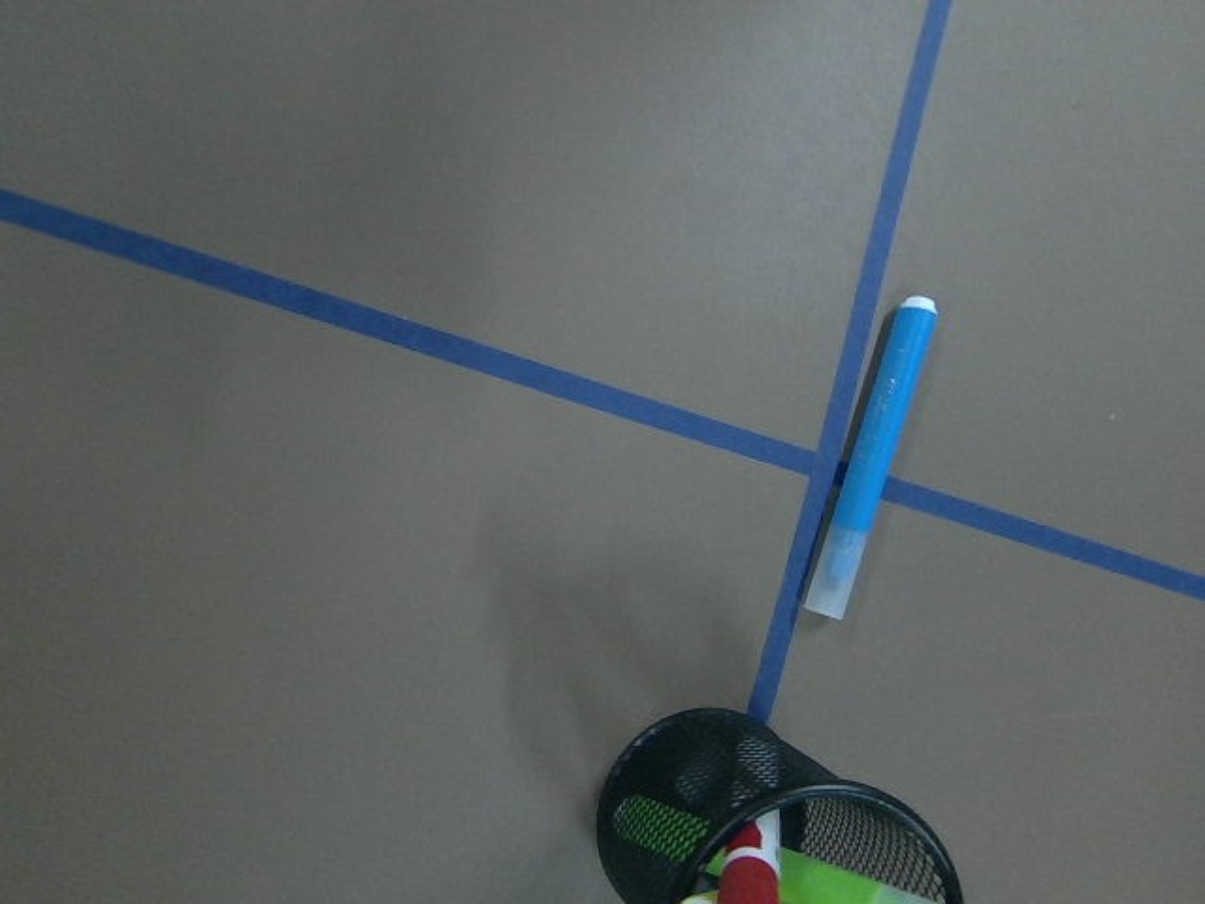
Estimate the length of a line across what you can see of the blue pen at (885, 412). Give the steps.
Actual span ≈ 12.4 cm
Opposite edges: (822, 612), (922, 298)
Span in the image = √((922 - 822)² + (612 - 298)²) = 330 px
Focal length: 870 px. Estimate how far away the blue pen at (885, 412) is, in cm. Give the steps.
Depth = focal length × actual span / span in the image = 870 × 12.4 / 330 = 32.7 cm
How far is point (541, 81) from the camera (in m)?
0.312
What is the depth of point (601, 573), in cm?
31.1
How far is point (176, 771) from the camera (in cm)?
27.8
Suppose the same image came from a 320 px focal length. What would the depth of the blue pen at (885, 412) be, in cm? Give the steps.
Depth = focal length × actual span / span in the image = 320 × 12.4 / 330 = 12.0 cm
